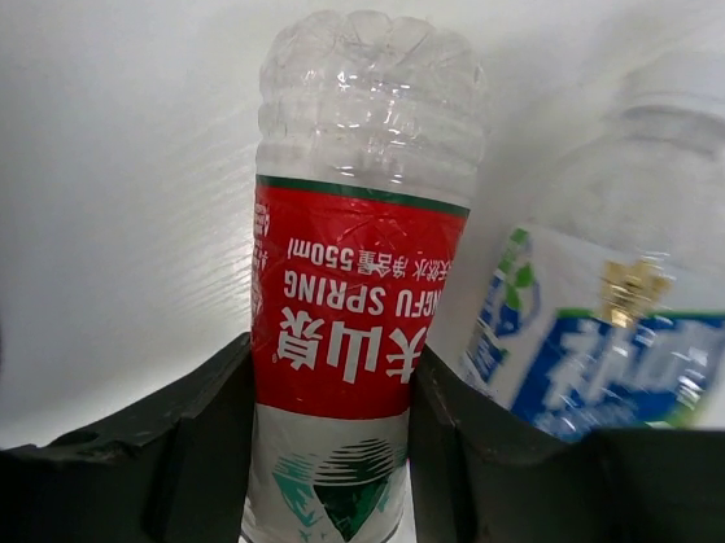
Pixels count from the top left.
Question: Estimate the camera's range to the spot at pixel x=52, y=205. Answer in mm. Number only.
Answer: 199

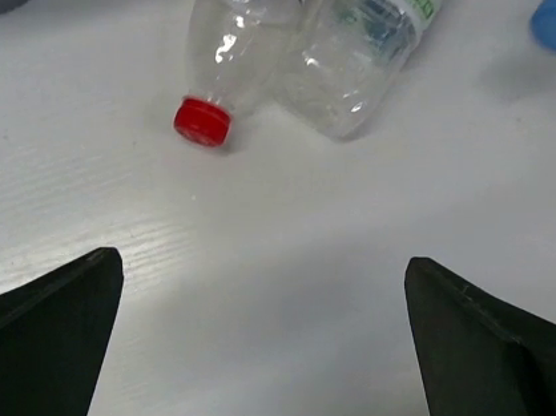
Question: Estimate the camera's range to the spot at pixel x=331, y=344. Answer in mm. Number only.
Answer: 337

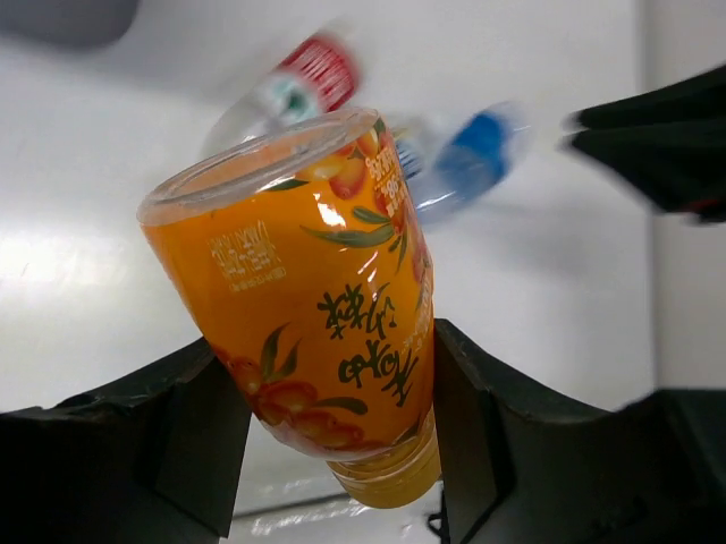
Question: Estimate the camera's range to the spot at pixel x=255, y=221. Answer in mm. Number only.
Answer: 80

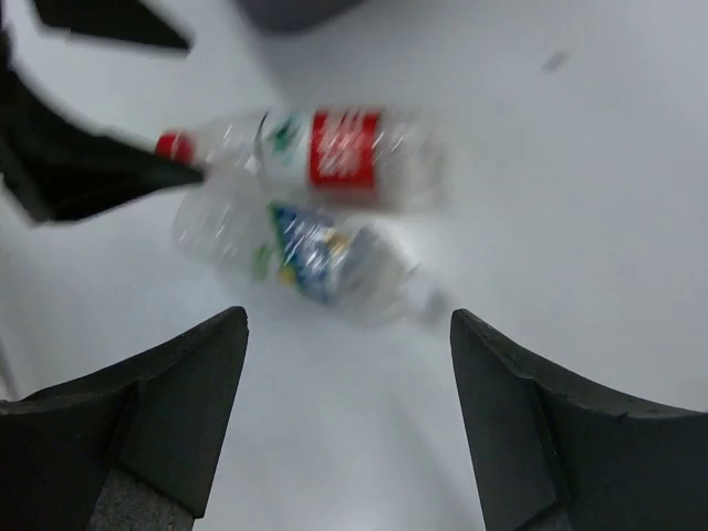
Question: Estimate the camera's range to the spot at pixel x=416, y=278. Answer in mm. Number only.
Answer: 292

